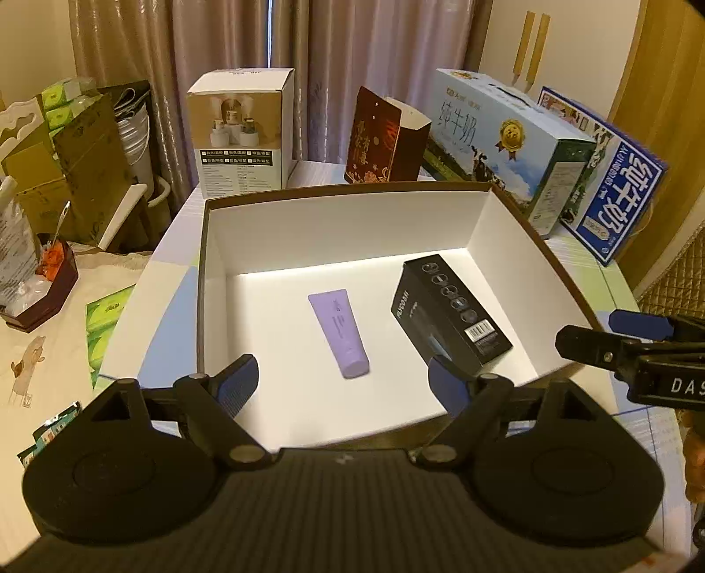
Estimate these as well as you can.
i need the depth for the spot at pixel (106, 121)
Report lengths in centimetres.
Looks like 82.4 centimetres.
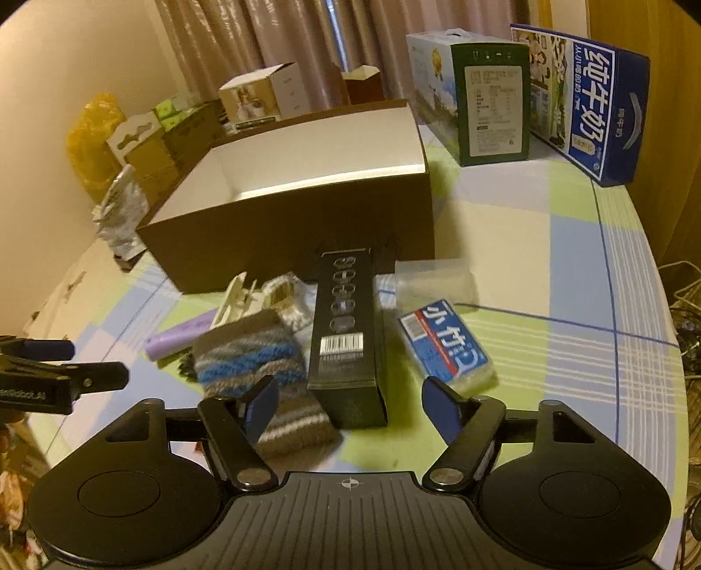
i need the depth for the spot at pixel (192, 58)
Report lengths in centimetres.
Looks like 136.9 centimetres.
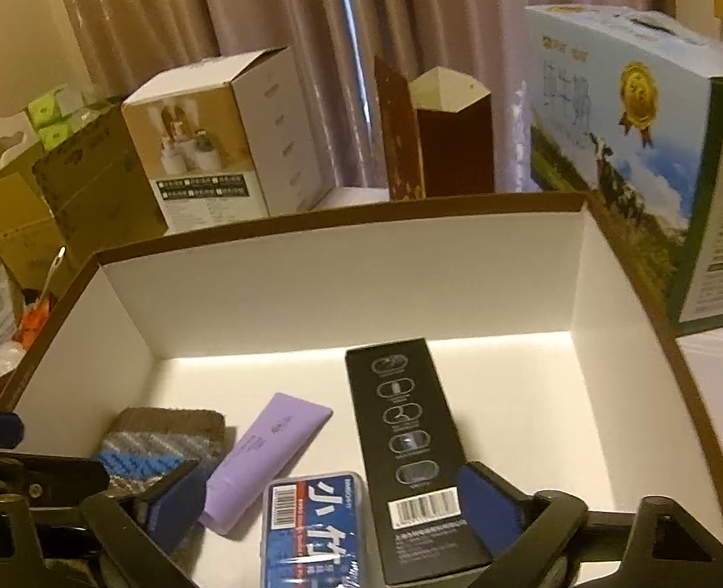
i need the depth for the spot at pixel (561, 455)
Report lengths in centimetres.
Looks like 27.2 centimetres.
